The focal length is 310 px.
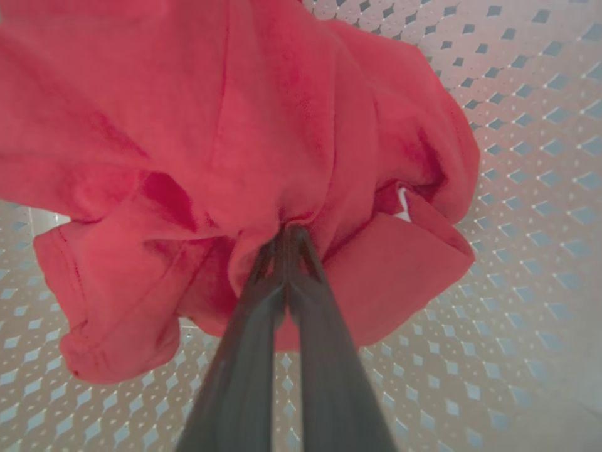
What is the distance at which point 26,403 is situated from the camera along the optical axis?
0.149 metres

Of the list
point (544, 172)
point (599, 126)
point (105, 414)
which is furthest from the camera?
point (105, 414)

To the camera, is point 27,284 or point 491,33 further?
point 27,284

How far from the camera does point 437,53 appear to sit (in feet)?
0.528

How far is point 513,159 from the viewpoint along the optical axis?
0.149m

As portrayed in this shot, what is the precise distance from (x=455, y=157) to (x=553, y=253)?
5.8cm

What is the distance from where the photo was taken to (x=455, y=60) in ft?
0.519

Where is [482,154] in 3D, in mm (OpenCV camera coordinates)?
(99, -39, 167)

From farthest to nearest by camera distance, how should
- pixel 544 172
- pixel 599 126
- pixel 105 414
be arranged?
pixel 105 414, pixel 544 172, pixel 599 126

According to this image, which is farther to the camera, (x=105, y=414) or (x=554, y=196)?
(x=105, y=414)

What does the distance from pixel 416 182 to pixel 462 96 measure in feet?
0.201

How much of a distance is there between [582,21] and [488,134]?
0.205 ft

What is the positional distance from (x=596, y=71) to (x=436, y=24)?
0.230 ft

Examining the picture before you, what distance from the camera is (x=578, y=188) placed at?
0.121 m

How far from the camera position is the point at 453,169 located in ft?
0.481

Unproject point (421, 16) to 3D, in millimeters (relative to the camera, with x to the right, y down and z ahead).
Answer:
(58, -101, 143)

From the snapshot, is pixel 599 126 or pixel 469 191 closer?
pixel 599 126

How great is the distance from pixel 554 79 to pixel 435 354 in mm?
147

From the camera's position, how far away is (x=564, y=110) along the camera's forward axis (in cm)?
12.2

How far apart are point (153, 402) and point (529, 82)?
0.253m

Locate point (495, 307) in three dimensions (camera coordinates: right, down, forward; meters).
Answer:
(0.098, 0.041, 0.156)

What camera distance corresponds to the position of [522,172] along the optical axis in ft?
0.476

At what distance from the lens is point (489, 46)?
0.139 m
